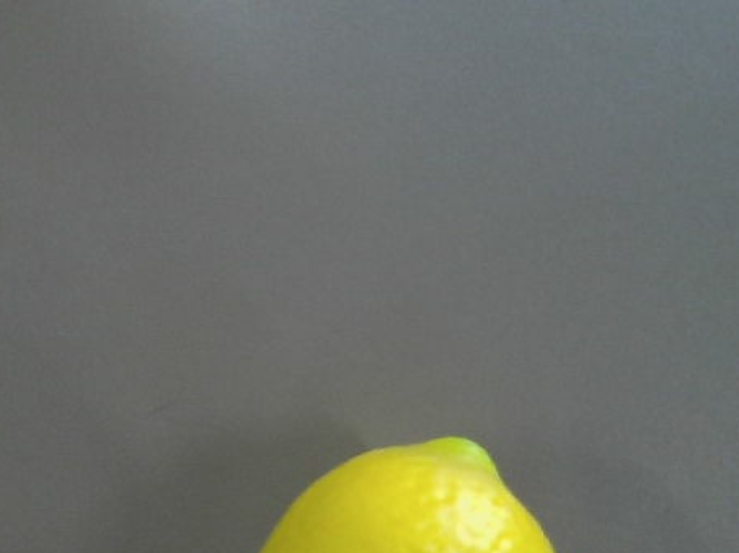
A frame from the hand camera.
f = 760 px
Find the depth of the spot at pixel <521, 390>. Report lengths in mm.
202
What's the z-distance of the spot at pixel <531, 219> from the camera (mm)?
212
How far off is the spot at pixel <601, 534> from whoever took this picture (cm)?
19.8
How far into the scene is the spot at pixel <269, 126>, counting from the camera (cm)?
20.6
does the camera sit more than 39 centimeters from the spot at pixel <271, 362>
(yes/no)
no
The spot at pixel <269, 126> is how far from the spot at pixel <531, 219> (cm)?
7.5
